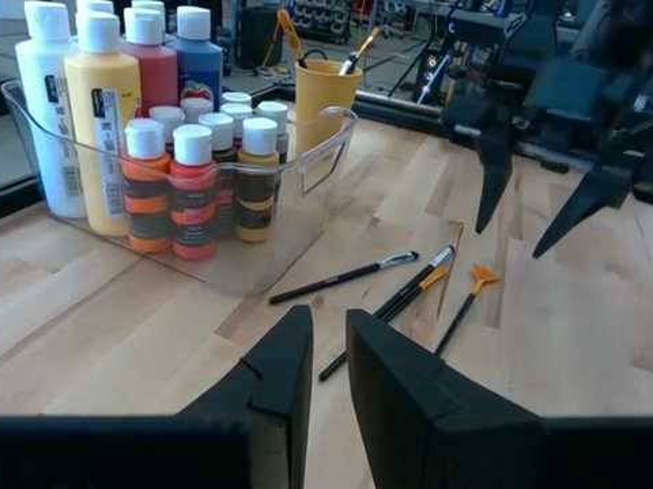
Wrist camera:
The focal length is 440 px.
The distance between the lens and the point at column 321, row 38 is 385.6 centimeters.
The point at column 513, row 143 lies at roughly 35.8 centimeters from the camera.
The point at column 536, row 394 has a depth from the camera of 29.2 centimeters.
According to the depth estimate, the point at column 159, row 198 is 32.2 centimeters from the camera.
